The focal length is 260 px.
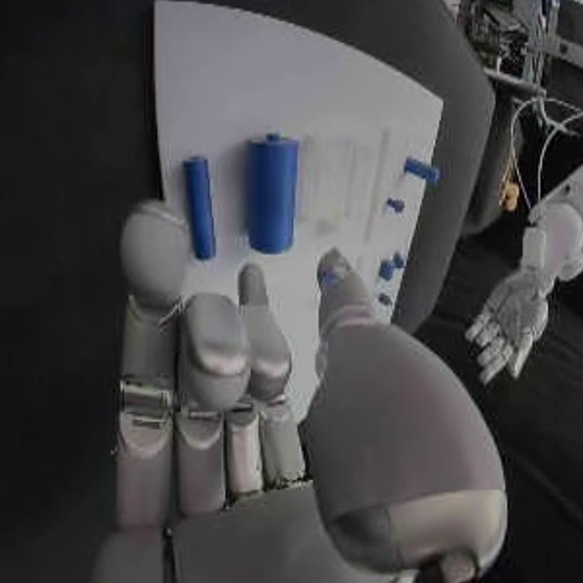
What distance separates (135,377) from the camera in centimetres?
7.2

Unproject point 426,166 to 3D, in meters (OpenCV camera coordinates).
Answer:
(0.154, -0.121, 0.268)

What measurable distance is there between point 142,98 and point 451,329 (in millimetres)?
1574

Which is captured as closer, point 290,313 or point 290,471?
point 290,471

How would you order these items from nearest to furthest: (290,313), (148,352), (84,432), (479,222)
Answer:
(148,352) → (84,432) → (290,313) → (479,222)

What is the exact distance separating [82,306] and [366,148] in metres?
0.25

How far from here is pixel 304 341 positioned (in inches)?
11.64

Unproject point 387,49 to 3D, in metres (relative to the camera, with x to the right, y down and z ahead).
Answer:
(0.089, -0.193, 0.208)

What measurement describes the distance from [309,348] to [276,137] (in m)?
0.21

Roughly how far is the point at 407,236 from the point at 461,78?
0.24 m

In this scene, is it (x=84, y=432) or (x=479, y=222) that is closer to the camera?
(x=84, y=432)

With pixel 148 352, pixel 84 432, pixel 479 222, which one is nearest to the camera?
pixel 148 352

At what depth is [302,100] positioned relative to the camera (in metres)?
0.17

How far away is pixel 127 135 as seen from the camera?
0.12m

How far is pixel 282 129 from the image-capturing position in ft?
0.57

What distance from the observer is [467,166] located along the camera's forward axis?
1.644ft

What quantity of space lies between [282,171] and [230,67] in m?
0.06

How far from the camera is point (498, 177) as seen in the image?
113.8 cm

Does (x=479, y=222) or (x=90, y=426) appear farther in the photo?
(x=479, y=222)

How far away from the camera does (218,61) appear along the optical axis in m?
0.13

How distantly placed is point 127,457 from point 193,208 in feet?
0.34

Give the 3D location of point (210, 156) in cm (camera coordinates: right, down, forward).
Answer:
(-4.9, -6.7, 14.9)

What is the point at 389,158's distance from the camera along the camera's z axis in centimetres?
27.0
